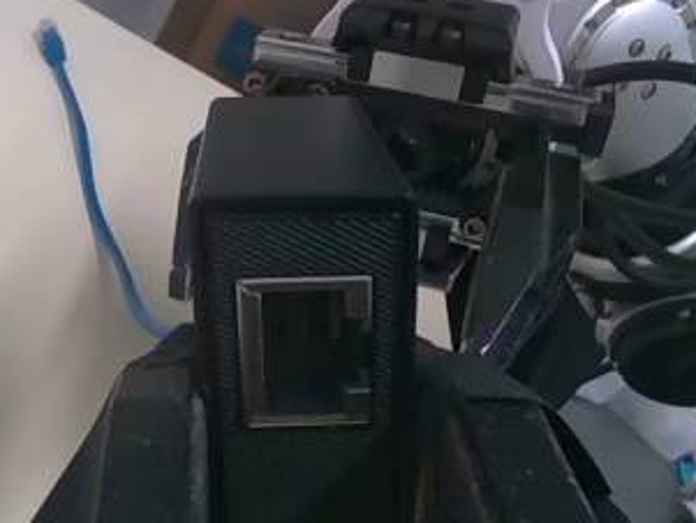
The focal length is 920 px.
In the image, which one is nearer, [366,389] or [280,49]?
[366,389]

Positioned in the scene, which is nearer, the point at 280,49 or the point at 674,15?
the point at 280,49

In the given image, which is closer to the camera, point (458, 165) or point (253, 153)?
point (253, 153)

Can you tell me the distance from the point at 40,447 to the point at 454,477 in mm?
232

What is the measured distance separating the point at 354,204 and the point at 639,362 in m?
0.289

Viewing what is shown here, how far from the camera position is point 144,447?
0.072m

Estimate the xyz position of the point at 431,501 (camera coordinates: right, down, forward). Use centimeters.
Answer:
(0.7, 2.1, 8.2)

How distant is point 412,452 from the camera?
86 millimetres

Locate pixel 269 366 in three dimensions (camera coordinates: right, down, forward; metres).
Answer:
(-0.007, 0.010, 0.083)

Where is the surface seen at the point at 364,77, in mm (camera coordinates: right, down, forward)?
(3, -37, 184)

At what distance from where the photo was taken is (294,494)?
0.085 m

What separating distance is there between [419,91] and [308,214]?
10.7 cm

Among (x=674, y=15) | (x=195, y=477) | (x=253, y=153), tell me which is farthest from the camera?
(x=674, y=15)

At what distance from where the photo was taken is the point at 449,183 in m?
0.194

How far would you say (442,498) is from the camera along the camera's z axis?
7.8cm

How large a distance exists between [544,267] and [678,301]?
0.634ft

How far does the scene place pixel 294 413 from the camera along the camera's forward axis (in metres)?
0.084

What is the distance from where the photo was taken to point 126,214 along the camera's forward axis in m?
0.439

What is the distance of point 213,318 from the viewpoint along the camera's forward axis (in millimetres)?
81

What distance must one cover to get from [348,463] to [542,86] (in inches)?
4.67

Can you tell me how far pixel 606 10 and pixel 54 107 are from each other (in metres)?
0.303

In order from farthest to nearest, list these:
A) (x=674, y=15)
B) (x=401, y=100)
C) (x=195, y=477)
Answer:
(x=674, y=15), (x=401, y=100), (x=195, y=477)

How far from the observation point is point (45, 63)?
518mm
